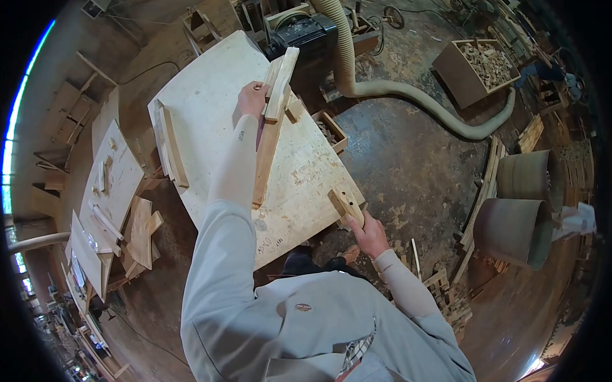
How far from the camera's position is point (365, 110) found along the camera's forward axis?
59.09 inches

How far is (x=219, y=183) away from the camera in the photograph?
14.39 inches

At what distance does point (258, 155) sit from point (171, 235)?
1.67 m

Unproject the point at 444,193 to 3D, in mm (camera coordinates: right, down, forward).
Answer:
(1207, 19, 1429)

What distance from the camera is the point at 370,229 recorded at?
0.51 metres

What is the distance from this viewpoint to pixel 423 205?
1477 millimetres

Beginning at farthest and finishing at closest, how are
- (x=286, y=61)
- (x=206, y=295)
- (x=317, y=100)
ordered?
(x=317, y=100)
(x=286, y=61)
(x=206, y=295)

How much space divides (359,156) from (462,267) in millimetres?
1427

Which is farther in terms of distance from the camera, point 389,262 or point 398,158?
point 398,158

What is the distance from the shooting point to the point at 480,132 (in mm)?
1368

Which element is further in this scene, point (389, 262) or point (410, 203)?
point (410, 203)

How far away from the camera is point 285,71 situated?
0.53m

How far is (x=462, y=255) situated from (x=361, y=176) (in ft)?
4.22

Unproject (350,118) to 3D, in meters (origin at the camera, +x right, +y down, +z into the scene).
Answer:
(0.356, -0.587, 1.506)

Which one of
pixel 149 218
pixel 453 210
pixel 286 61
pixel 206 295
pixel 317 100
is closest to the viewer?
pixel 206 295

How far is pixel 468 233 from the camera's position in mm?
1296

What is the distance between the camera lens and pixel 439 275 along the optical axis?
1322mm

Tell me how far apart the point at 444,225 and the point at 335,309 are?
165.1 centimetres

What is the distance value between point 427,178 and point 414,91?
0.82 m

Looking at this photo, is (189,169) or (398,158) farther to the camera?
(398,158)

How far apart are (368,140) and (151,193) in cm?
208.4

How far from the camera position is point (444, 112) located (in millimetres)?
1440

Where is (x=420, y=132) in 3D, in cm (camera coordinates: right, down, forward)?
(100.4, -51.3, 148.2)
